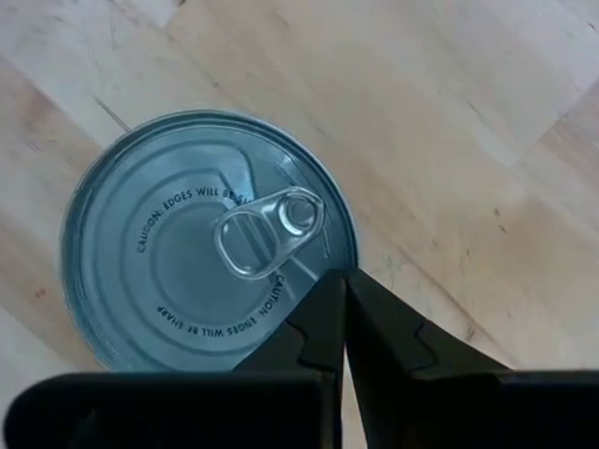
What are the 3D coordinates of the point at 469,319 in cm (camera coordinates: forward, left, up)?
(14.2, -6.0, -3.4)

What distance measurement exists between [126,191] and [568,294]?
14.8 cm

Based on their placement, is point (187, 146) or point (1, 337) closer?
point (187, 146)

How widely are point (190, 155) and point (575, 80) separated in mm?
126

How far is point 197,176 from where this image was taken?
0.116 m

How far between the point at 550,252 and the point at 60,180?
0.177 meters

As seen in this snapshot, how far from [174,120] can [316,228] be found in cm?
5.0

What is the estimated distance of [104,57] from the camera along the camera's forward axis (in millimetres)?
145

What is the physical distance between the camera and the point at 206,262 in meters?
0.119

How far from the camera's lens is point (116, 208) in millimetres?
118

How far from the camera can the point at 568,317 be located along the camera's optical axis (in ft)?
0.452

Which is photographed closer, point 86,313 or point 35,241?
point 86,313

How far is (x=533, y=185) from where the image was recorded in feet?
0.441

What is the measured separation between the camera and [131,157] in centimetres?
11.6

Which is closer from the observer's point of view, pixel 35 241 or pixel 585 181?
pixel 585 181

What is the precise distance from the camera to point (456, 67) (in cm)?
13.3

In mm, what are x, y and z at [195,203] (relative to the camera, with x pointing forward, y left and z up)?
(117, 30, 6)

